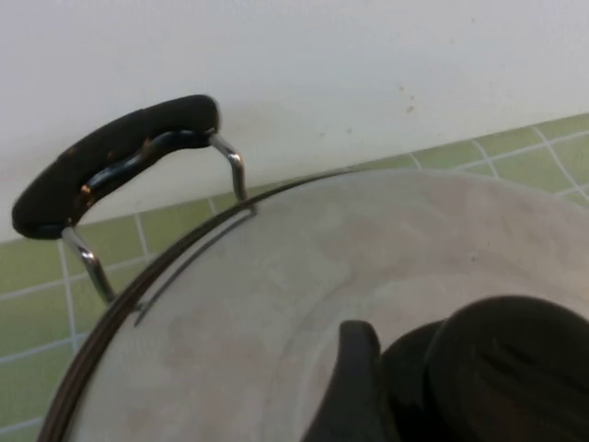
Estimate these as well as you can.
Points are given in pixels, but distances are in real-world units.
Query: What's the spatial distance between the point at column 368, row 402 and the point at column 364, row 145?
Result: about 35.7 cm
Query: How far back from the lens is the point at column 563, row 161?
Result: about 44.3 cm
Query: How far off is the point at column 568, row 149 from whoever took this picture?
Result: about 45.1 cm
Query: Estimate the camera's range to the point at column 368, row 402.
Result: about 8.2 cm
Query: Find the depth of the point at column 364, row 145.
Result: about 42.5 cm
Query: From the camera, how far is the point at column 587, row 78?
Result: about 43.2 cm
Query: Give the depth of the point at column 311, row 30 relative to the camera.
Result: about 33.0 cm
